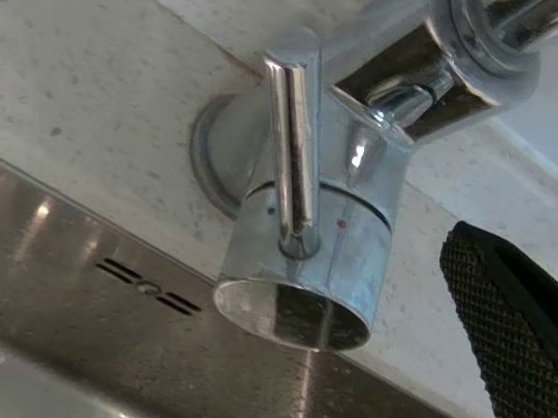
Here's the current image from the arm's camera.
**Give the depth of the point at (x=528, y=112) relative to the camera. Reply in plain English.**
Its depth is about 12.5 inches.

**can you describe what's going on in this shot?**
a shiny chrome faucet with a thin handle is mounted on a pale speckled counter, next to a stainless steel sink with overflow slots. a dark textured gripper finger pokes in from the right edge.

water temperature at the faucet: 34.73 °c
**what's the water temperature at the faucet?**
34.73 °c

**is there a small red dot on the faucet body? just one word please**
yes

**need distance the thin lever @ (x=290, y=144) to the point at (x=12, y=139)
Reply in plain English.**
About 5.2 inches, straight-line.

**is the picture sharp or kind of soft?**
it's a bit soft and grainy, though the main shapes are still easy to make out.

